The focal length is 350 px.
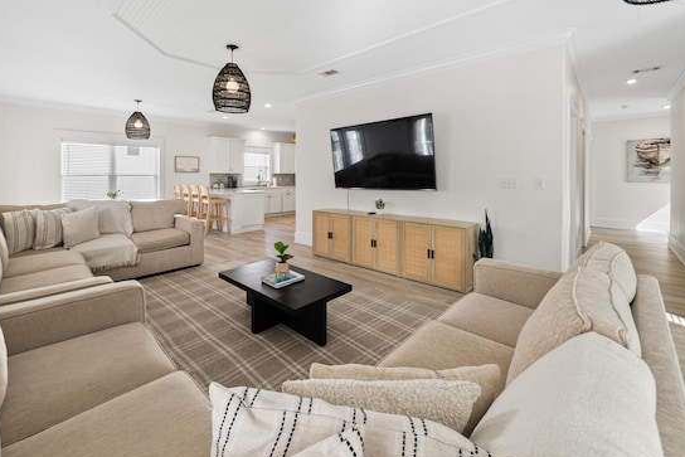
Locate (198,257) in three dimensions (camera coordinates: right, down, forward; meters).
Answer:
(-1.89, 0.38, 4.56)

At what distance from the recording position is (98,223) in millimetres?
4112

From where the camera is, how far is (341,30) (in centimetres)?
332

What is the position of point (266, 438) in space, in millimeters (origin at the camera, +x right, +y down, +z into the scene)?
(-124, 341, 560)

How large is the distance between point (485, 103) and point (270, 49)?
2.38m

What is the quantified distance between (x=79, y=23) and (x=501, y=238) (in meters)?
4.55

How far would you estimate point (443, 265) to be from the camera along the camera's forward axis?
12.7ft

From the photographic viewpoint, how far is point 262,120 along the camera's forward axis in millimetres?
8310

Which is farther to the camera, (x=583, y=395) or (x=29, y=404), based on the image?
(x=29, y=404)

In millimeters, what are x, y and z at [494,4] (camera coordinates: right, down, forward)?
(1173, -1734, 2809)

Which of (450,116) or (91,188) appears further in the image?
(91,188)

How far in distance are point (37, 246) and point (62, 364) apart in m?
2.93

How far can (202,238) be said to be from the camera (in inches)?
179

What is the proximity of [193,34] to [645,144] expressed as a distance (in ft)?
27.6

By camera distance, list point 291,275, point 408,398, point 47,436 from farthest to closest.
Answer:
point 291,275
point 47,436
point 408,398

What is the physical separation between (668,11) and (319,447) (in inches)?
167

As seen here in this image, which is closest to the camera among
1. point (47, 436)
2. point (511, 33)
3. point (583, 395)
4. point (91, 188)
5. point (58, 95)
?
point (583, 395)

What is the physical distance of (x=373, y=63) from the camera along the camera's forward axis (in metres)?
4.15

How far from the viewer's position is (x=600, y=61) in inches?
161

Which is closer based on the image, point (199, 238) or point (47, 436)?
point (47, 436)

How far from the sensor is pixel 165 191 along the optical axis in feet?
25.8

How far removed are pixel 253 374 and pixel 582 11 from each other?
3731mm

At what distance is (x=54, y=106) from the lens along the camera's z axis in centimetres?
634
